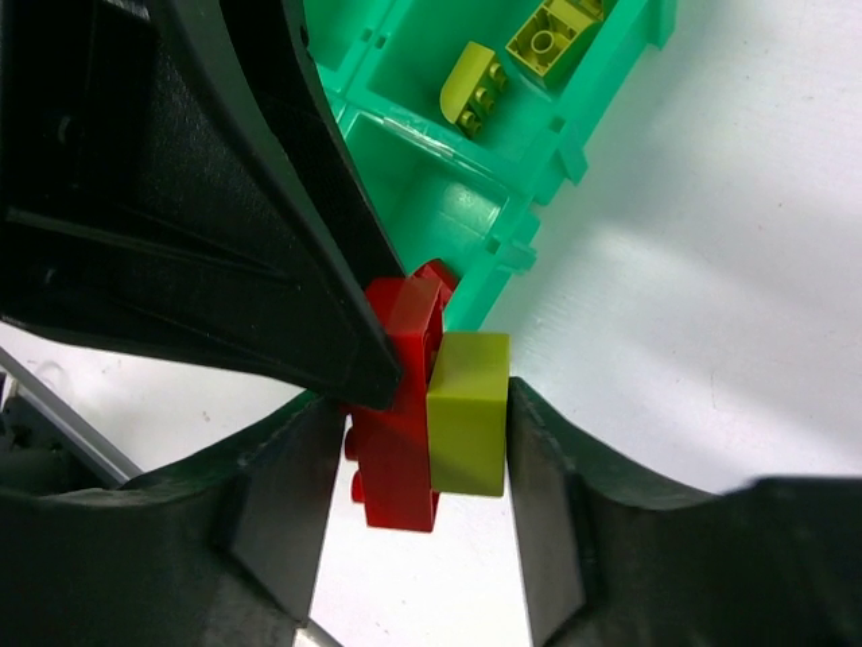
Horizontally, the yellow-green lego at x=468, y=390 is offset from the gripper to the right.
